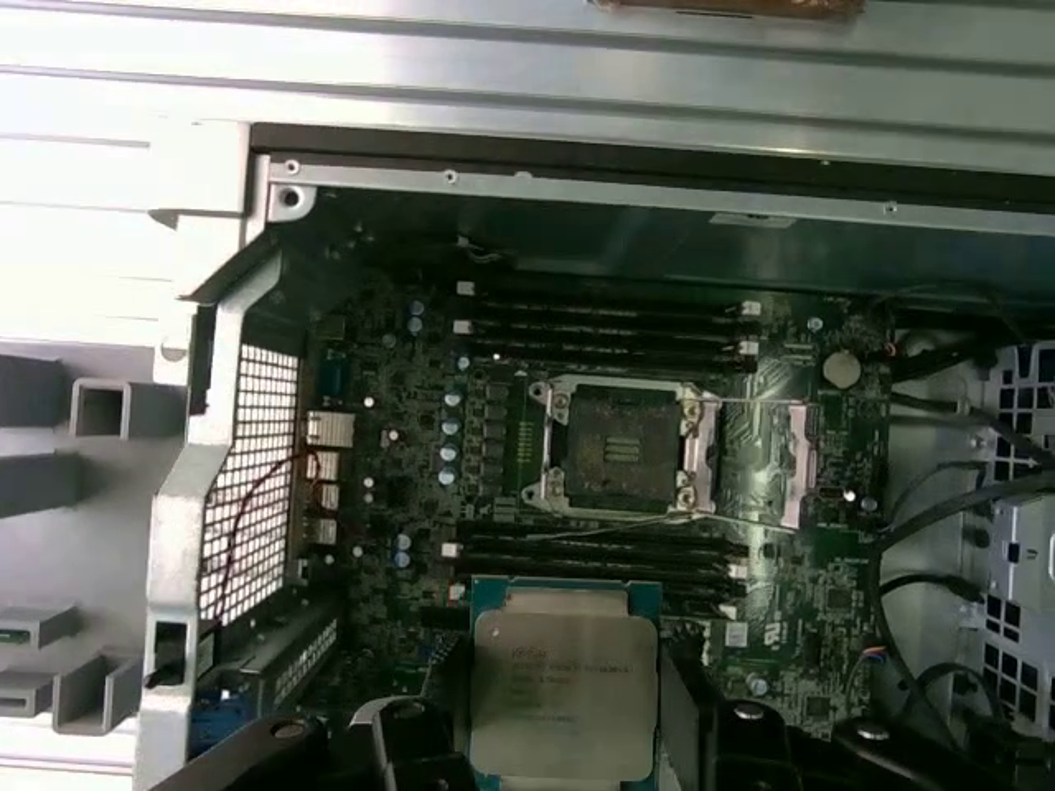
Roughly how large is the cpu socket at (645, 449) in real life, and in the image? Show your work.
Physical span: about 8.6 cm
Endpoints: (544, 443), (707, 454)
Apparent span = sqrt((707 - 544)^2 + (454 - 443)^2) = 163 px
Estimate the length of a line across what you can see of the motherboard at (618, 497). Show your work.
Physical span: about 29.8 cm
Endpoints: (318, 484), (879, 509)
Apparent span = sqrt((879 - 318)^2 + (509 - 484)^2) = 562 px
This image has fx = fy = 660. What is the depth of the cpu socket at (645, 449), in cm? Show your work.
Distance = focal length * physical span / apparent span = 660 * 8.6 / 163 = 34.8 cm
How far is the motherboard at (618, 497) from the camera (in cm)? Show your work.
Distance = focal length * physical span / apparent span = 660 * 29.8 / 562 = 35.0 cm
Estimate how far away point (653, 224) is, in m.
0.255
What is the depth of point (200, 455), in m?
0.213
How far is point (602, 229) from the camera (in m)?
0.265
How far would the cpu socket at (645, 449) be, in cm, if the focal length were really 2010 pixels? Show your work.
Distance = focal length * physical span / apparent span = 2010 * 8.6 / 163 = 106.0 cm
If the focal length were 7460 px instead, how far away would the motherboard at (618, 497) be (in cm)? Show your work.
Distance = focal length * physical span / apparent span = 7460 * 29.8 / 562 = 395.6 cm
